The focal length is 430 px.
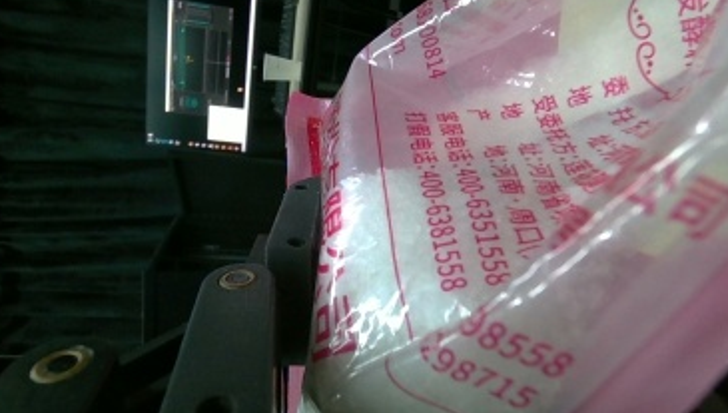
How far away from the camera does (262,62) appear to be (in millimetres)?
1718

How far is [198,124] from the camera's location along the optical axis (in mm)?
1742

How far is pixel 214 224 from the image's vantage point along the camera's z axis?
6.403 feet

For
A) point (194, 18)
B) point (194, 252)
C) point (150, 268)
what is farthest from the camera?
point (194, 252)

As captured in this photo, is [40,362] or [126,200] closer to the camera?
[40,362]

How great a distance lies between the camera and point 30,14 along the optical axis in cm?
180.8

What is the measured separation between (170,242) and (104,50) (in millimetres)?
882

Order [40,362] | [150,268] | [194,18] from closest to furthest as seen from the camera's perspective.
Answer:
[40,362] → [150,268] → [194,18]

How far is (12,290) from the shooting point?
208.0 cm

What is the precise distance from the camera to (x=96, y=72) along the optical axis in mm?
1883

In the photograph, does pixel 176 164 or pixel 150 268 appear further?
pixel 176 164

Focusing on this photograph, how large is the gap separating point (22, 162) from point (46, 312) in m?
0.750

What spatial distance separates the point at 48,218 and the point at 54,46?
2.561 feet

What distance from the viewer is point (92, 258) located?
2092 mm

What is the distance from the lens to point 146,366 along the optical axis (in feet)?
0.223

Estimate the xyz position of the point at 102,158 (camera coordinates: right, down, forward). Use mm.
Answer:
(-1205, -220, 1981)

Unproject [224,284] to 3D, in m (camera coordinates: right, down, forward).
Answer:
(-0.025, 0.014, 0.077)

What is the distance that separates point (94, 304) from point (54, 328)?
24.0 centimetres

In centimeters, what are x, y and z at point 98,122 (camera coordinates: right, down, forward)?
(-119.5, -37.7, 193.6)

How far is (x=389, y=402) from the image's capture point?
6.9 centimetres

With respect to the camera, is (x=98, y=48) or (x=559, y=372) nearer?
(x=559, y=372)

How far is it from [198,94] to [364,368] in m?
1.828

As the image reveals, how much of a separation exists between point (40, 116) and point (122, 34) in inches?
20.70
